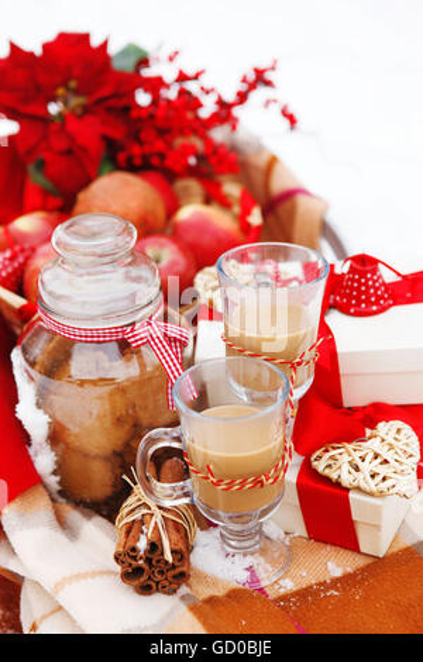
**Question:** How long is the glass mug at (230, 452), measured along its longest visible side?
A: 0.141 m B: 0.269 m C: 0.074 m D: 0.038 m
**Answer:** A

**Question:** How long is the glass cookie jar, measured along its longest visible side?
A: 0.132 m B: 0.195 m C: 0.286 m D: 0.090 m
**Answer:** B

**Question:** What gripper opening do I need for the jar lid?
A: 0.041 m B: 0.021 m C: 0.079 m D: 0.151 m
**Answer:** C

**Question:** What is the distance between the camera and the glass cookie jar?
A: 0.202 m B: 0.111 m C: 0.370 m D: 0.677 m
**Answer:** D

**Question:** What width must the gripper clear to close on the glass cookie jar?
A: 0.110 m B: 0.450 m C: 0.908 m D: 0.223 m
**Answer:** A

